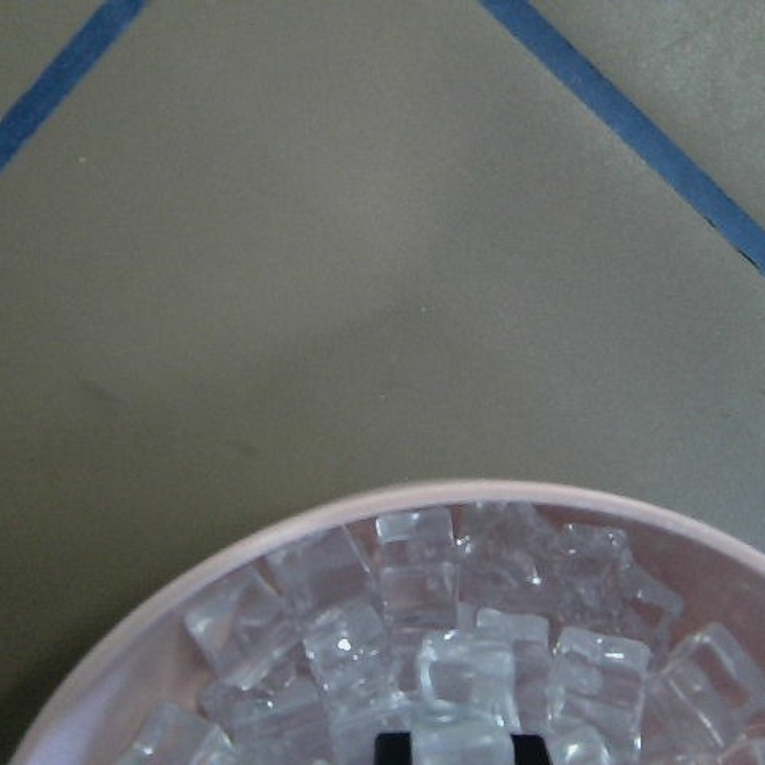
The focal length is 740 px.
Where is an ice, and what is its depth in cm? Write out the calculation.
Position in the image: (241, 625)
Opposite edges: (207, 659), (278, 596)
Apparent span = √((278 - 207)² + (659 - 596)²) = 95 px
Real span ≈ 2.4 cm
Distance from the camera = focal length × real span / apparent span = 740 × 2.4 / 95 = 18.7 cm
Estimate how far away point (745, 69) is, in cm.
22.9
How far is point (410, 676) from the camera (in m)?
0.18
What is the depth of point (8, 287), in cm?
22.5
